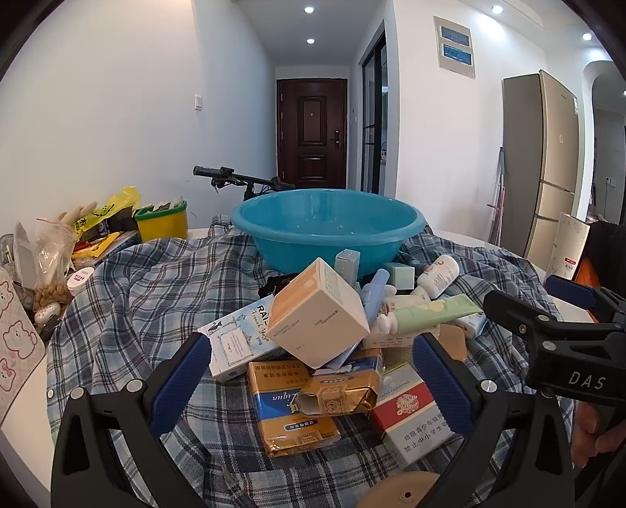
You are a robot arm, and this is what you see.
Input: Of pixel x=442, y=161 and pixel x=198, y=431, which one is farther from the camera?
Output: Pixel x=442, y=161
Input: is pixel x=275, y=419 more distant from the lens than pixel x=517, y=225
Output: No
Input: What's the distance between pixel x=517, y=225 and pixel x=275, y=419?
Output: About 198.1 cm
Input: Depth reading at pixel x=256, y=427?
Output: About 16.0 cm
